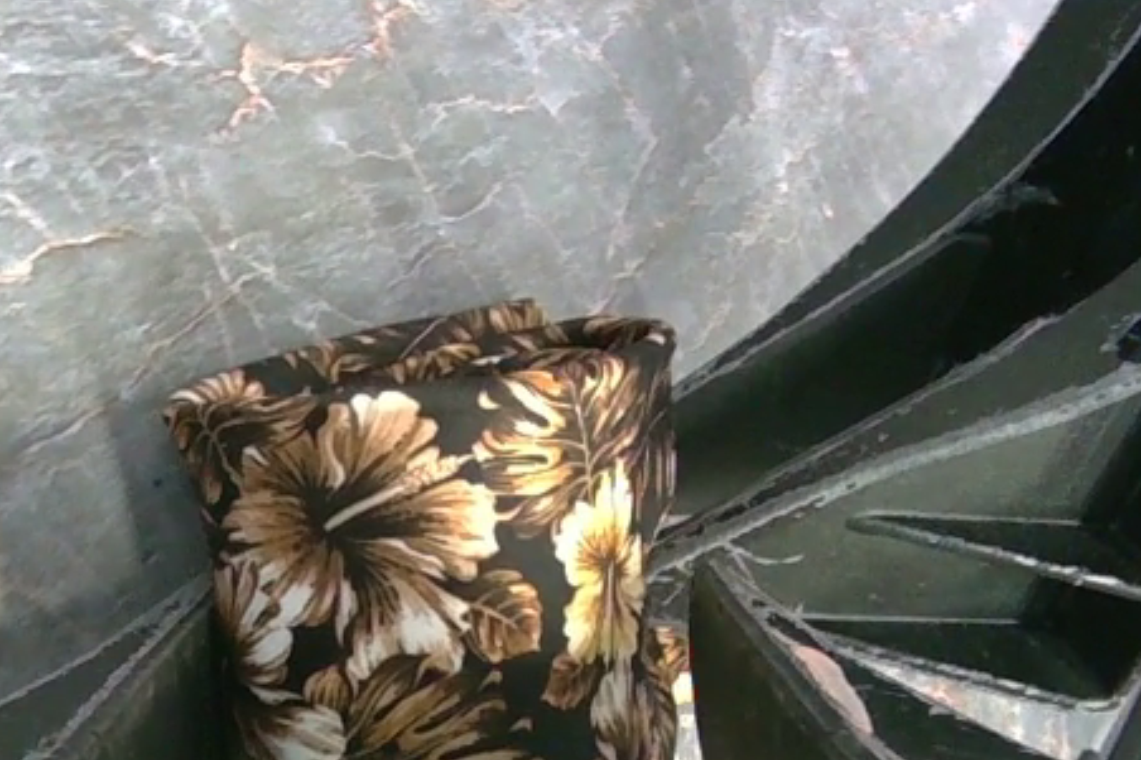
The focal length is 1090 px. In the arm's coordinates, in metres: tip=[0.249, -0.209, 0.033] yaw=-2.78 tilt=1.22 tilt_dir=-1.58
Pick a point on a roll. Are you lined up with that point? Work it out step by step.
Roll: at (440, 609)
Where the gripper would land, going straight down: (344, 605)
Error right in the image ≈ -0.025 m, after correcting for the viewing angle (in raw pixels, the point is right of the landing spot)
Error up in the image ≈ -0.003 m
Image right, in the arm's axes = (cos(yaw), sin(yaw)) = (cos(-2.78), sin(-2.78)) = (-0.935, -0.354)
Image up, in the arm's axes = (-sin(yaw), cos(yaw)) = (0.354, -0.935)
Move = error right × image right + error up × image up = -0.025 × (-0.935, -0.354) + (-0.003) × (0.354, -0.935) = (0.022, 0.012) m
New position = tip + move = (0.249, -0.209) + (0.022, 0.012) = (0.271, -0.197) m
Length of the move = √(0.022² + 0.012²) = 0.025 m
Lined up (within 0.02 m)? 0.025 ≥ 0.02, so no
